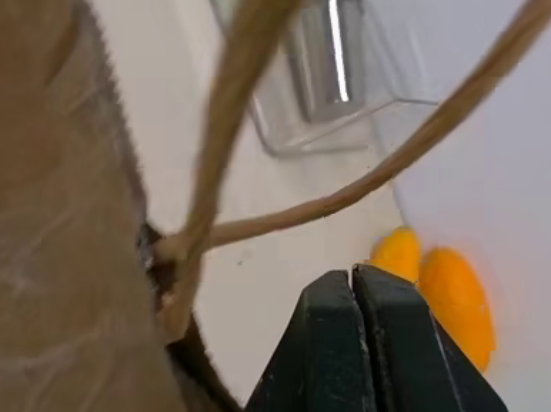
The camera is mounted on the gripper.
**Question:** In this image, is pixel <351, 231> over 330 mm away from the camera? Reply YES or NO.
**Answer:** YES.

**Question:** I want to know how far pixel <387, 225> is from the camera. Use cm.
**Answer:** 48.9 cm.

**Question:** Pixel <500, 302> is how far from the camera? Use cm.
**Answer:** 47.9 cm.

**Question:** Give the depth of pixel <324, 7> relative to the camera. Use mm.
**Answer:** 416 mm.

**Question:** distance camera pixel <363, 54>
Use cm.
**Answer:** 42.4 cm.

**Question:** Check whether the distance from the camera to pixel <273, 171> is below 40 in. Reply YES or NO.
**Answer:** YES.

